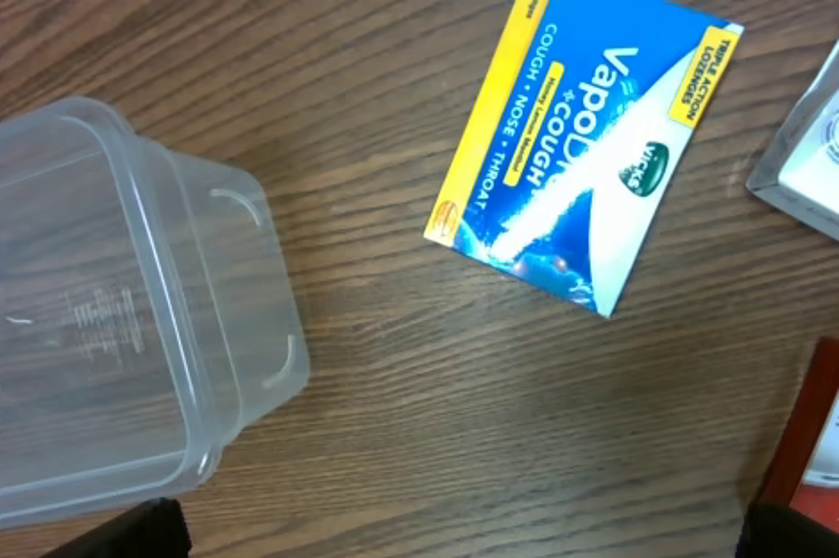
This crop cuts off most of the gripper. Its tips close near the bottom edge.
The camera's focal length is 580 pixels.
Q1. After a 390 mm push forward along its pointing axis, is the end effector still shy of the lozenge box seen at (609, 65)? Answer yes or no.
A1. No.

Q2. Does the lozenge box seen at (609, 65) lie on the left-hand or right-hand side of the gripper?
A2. right

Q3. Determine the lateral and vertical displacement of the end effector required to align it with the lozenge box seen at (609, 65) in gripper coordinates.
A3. Right by 55 mm; up by 68 mm.

